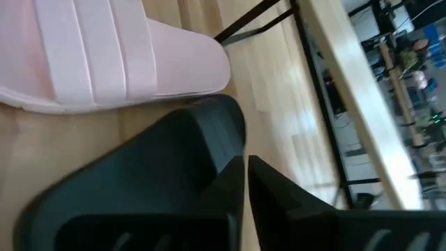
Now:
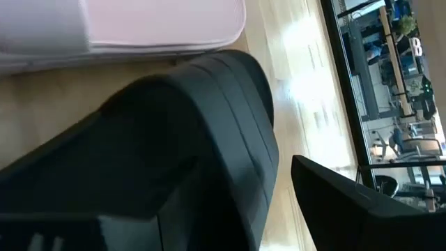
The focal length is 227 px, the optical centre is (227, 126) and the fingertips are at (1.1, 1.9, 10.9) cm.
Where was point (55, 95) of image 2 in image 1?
[131, 117]
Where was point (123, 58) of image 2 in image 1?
[162, 101]
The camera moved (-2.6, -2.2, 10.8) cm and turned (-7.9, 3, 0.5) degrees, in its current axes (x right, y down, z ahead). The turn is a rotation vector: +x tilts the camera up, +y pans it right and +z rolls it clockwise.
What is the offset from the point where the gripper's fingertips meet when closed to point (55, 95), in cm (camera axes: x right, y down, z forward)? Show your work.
Same point in image 1: (131, 117)
Lens distortion: small
Corrected for the turn = (131, 117) rotated by (7.9, -3, -0.5) degrees = (115, 86)
Parallax in x = 115 - 55 = 60 px
Pixels from centre = 115 - 227 = -112 px
Depth = (focal length · move right - pixels from centre · move ahead) / parallax = (227 · (-2.6) - (-112) · 10.8) / 60 = (-590.2 - (-1209.6)) / 60 = 619.4 / 60 = 10.3 cm
Right of the camera = (x - centre x) · depth / focal length = (55 - 227) · 10.3 / 227 = -7.8 cm
Down from the camera = (y - centre y) · depth / focal length = (95 - 126) · 10.3 / 227 = -1.4 cm
From the fingertips = (right, down, depth) - fingertips = (-7.8, -1.4, 10.3) - (1.1, 1.9, 10.9) = (-8.9, -3.3, -0.6) cm
Is that point where the fingertips would close? no
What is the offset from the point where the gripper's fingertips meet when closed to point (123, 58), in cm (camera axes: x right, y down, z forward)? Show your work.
Same point in image 1: (162, 101)
Lens distortion: small
Corrected for the turn = (162, 101) rotated by (7.9, -3, -0.5) degrees = (147, 69)
Parallax in x = 147 - 123 = 24 px
Pixels from centre = 147 - 227 = -80 px
Depth = (focal length · move right - pixels from centre · move ahead) / parallax = (227 · (-2.6) - (-80) · 10.8) / 24 = (-590.2 - (-864)) / 24 = 273.8 / 24 = 11.4 cm
Right of the camera = (x - centre x) · depth / focal length = (123 - 227) · 11.4 / 227 = -5.2 cm
Down from the camera = (y - centre y) · depth / focal length = (58 - 126) · 11.4 / 227 = -3.4 cm
From the fingertips = (right, down, depth) - fingertips = (-5.2, -3.4, 11.4) - (1.1, 1.9, 10.9) = (-6.3, -5.3, 0.5) cm
Is that point where the fingertips would close? no
